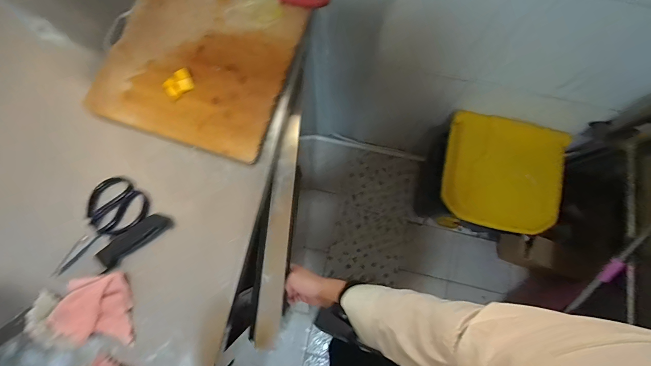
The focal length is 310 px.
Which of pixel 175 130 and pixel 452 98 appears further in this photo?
pixel 452 98

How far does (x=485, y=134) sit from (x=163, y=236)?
0.867m

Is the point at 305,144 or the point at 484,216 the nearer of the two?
the point at 484,216

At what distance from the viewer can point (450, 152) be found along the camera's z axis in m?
0.931

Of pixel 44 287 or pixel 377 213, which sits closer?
pixel 44 287

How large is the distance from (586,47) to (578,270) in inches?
29.52

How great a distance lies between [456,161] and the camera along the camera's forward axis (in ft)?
3.036

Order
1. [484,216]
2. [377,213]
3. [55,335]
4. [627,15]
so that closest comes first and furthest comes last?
[55,335]
[627,15]
[484,216]
[377,213]

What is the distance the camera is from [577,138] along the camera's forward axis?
3.147 feet

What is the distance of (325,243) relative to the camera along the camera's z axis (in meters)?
1.292

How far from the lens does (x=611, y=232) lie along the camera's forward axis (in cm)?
105.6

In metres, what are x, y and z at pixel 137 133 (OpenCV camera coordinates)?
(-0.346, -0.091, 0.577)

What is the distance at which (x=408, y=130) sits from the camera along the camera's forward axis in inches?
47.87

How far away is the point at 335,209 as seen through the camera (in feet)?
4.341

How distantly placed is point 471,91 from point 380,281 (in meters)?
0.789

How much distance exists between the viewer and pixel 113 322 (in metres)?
0.502

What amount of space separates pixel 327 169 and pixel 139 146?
0.946 m

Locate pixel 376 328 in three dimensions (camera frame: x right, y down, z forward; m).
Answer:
(0.070, 0.202, 0.435)

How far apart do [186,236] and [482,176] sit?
0.802 m

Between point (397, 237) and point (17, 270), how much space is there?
1153 millimetres

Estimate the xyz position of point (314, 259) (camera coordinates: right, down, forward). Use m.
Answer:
(-0.046, 0.310, 1.265)

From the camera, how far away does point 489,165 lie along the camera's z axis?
3.023 ft

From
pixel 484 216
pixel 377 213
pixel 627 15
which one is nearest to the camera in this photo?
pixel 627 15
